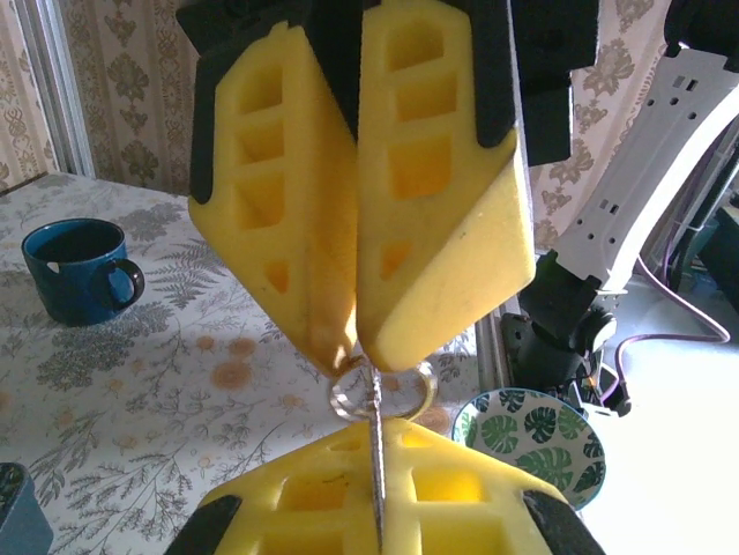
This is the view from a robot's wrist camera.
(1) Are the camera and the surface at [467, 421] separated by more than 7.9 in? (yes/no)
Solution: Yes
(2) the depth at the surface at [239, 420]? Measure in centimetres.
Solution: 40.9 cm
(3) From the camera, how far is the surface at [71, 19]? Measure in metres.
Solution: 0.673 m
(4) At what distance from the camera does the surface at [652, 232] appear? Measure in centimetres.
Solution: 68.3 cm
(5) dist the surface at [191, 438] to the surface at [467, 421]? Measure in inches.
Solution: 9.5 in
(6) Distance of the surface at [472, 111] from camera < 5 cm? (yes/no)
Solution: No
